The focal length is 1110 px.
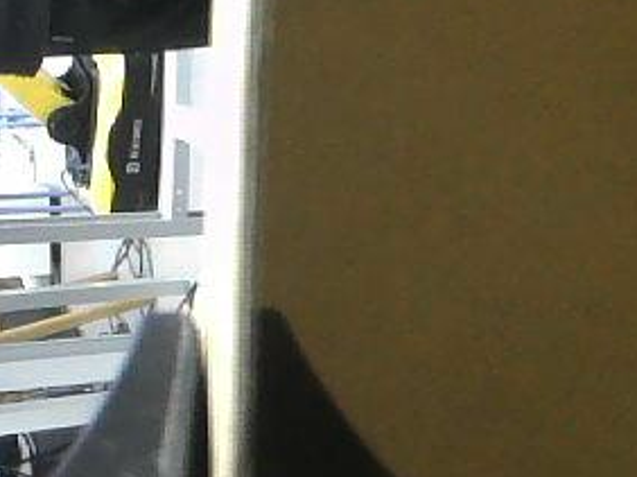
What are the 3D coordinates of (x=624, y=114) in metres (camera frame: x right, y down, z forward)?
(0.042, -0.018, 0.161)

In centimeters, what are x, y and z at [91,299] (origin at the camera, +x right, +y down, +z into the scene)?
(-64.1, 17.4, 315.5)

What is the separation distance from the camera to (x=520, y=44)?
15.3cm

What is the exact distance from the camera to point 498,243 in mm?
161

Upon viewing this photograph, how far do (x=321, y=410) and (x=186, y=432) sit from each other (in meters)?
0.012

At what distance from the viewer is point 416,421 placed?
0.167 meters

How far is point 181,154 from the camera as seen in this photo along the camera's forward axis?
284.5cm

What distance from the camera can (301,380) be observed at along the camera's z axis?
10.2 centimetres

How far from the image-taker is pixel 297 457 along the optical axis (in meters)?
0.089

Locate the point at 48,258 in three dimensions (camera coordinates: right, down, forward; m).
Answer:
(-0.974, 0.078, 4.003)

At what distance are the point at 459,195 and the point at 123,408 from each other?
0.074 m

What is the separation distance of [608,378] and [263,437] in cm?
9.4

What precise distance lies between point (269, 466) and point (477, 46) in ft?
0.264

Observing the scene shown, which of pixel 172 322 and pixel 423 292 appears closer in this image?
pixel 172 322

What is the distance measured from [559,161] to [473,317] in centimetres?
2.5

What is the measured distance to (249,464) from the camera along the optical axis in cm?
8.9

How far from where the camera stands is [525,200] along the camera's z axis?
0.525ft

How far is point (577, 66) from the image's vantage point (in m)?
0.156

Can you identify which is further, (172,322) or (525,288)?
(525,288)
